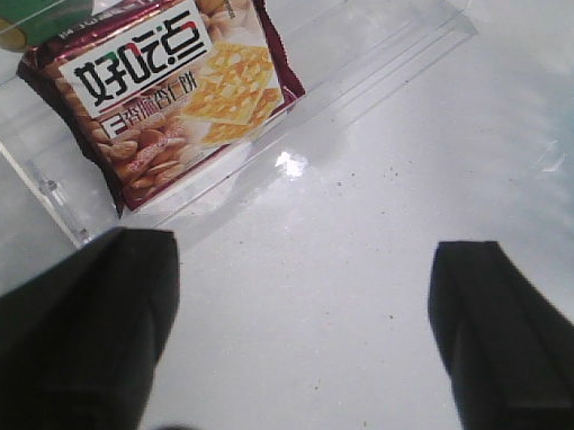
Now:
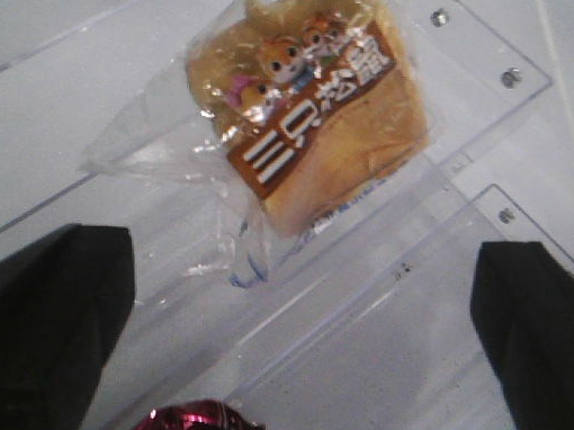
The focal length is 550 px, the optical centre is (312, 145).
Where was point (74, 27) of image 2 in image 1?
out of view
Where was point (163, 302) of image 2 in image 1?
hidden
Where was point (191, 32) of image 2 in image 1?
out of view
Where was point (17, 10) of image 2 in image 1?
out of view
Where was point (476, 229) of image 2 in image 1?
out of view
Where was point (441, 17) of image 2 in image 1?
out of view
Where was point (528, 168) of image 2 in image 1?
out of view
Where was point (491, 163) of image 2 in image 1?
out of view
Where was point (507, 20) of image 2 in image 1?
out of view
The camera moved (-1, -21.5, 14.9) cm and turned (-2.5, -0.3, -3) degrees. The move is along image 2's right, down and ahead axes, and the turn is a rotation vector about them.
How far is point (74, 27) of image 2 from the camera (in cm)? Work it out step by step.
In image 1: out of view, so can't triangulate
Depth by eye ~ 40.2 cm
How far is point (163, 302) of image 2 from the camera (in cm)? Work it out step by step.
In image 1: hidden, so can't triangulate
Depth by eye ~ 30.8 cm
